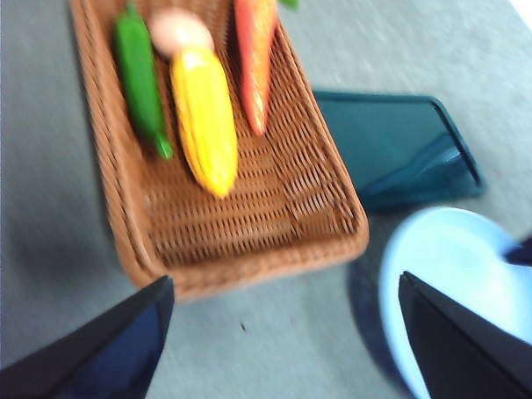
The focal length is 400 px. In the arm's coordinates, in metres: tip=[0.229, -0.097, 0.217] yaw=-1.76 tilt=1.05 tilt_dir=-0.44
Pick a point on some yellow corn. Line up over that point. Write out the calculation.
Yellow corn: at (204, 122)
Going straight down, the gripper lands at: (171, 394)
Gap right in the picture ≈ -0.019 m (measured parallel to the ground, though from here the point appears right of the landing spot)
Gap up in the picture ≈ 0.184 m
Picture right, in the arm's axes = (cos(yaw), sin(yaw)) = (cos(-1.76), sin(-1.76)) = (-0.188, -0.982)
Picture up, in the arm's axes = (-sin(yaw), cos(yaw)) = (0.982, -0.188)
Move = gap right × picture right + gap up × picture up = -0.019 × (-0.188, -0.982) + 0.184 × (0.982, -0.188) = (0.184, -0.016) m
New position = tip + move = (0.229, -0.097) + (0.184, -0.016) = (0.413, -0.113) m
Length of the move = √(0.184² + (-0.016)²) = 0.185 m
Lined up before the move (within 0.02 m)? 0.185 ≥ 0.02, so no
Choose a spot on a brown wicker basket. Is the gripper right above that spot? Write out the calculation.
Brown wicker basket: at (264, 232)
Going straight down, the gripper lands at: (171, 394)
Gap right in the picture ≈ 0.056 m
Gap up in the picture ≈ 0.129 m
Picture right, in the arm's axes = (cos(yaw), sin(yaw)) = (cos(-1.76), sin(-1.76)) = (-0.188, -0.982)
Picture up, in the arm's axes = (-sin(yaw), cos(yaw)) = (0.982, -0.188)
Move = gap right × picture right + gap up × picture up = 0.056 × (-0.188, -0.982) + 0.129 × (0.982, -0.188) = (0.116, -0.079) m
New position = tip + move = (0.229, -0.097) + (0.116, -0.079) = (0.345, -0.176) m
Length of the move = √(0.116² + (-0.079)²) = 0.140 m
Lined up (within 0.02 m)? 0.140 ≥ 0.02, so no
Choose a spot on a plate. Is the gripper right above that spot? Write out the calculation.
Plate: at (456, 277)
Going straight down, the gripper lands at: (171, 394)
Gap right in the picture ≈ 0.289 m
Gap up in the picture ≈ 0.135 m
Picture right, in the arm's axes = (cos(yaw), sin(yaw)) = (cos(-1.76), sin(-1.76)) = (-0.188, -0.982)
Picture up, in the arm's axes = (-sin(yaw), cos(yaw)) = (0.982, -0.188)
Move = gap right × picture right + gap up × picture up = 0.289 × (-0.188, -0.982) + 0.135 × (0.982, -0.188) = (0.078, -0.309) m
New position = tip + move = (0.229, -0.097) + (0.078, -0.309) = (0.307, -0.406) m
Length of the move = √(0.078² + (-0.309)²) = 0.319 m
Lined up (within 0.02 m)? 0.319 ≥ 0.02, so no
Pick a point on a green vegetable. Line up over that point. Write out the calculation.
Green vegetable: at (141, 75)
Going straight down, the gripper lands at: (171, 394)
Gap right in the picture ≈ -0.074 m
Gap up in the picture ≈ 0.227 m
Picture right, in the arm's axes = (cos(yaw), sin(yaw)) = (cos(-1.76), sin(-1.76)) = (-0.188, -0.982)
Picture up, in the arm's axes = (-sin(yaw), cos(yaw)) = (0.982, -0.188)
Move = gap right × picture right + gap up × picture up = -0.074 × (-0.188, -0.982) + 0.227 × (0.982, -0.188) = (0.237, 0.030) m
New position = tip + move = (0.229, -0.097) + (0.237, 0.030) = (0.466, -0.067) m
Length of the move = √(0.237² + 0.030²) = 0.239 m
Lined up before the move (within 0.02 m)? 0.239 ≥ 0.02, so no
